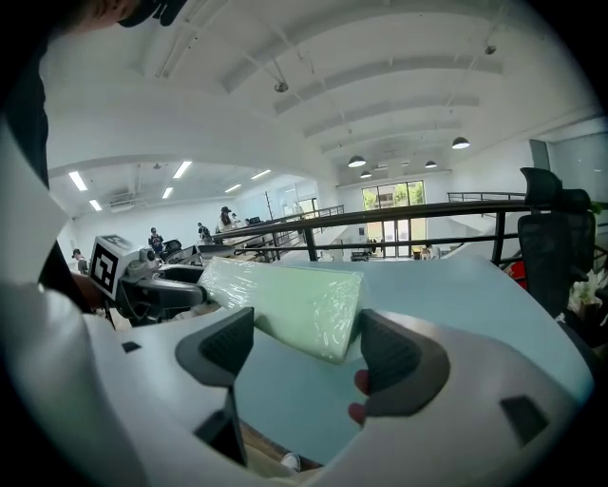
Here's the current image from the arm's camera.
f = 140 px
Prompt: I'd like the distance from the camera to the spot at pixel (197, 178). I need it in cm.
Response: Around 494 cm.

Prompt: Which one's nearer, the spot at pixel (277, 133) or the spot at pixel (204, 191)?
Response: The spot at pixel (277, 133), I think.

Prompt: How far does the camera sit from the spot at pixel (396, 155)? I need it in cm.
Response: It's about 507 cm away.

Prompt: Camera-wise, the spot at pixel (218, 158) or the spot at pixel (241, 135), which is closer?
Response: The spot at pixel (218, 158), it seems.

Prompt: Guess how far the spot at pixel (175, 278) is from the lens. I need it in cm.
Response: Roughly 19 cm from the viewpoint.

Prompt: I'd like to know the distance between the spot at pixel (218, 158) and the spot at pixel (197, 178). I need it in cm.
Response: About 448 cm, straight-line.

